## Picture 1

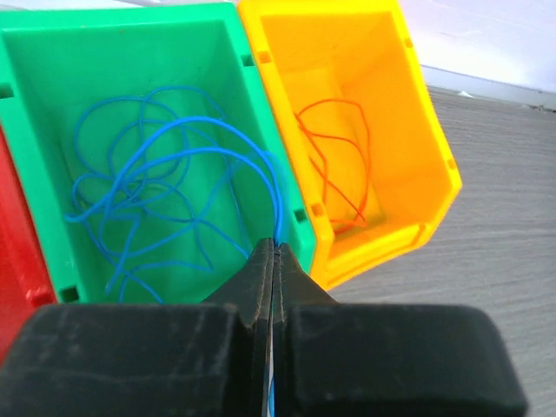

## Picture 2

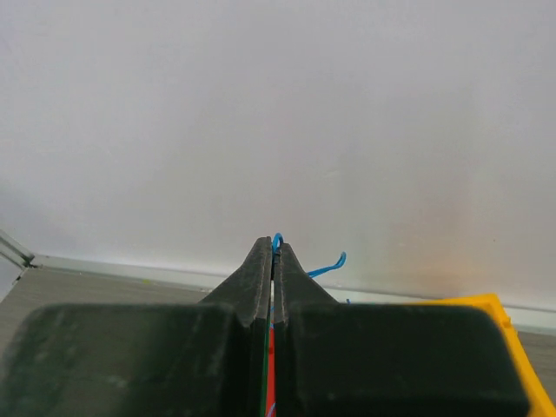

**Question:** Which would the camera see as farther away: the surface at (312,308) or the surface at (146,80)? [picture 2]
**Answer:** The surface at (146,80).

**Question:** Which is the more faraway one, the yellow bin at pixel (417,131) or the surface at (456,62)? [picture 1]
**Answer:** The surface at (456,62).

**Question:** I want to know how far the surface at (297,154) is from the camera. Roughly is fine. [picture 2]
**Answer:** Approximately 32cm.

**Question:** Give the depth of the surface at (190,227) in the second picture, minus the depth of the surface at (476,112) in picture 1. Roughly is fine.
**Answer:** 10cm.

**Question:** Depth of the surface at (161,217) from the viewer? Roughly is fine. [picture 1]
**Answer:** Approximately 23cm.

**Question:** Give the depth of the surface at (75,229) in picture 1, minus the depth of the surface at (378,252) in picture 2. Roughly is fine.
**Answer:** -24cm.

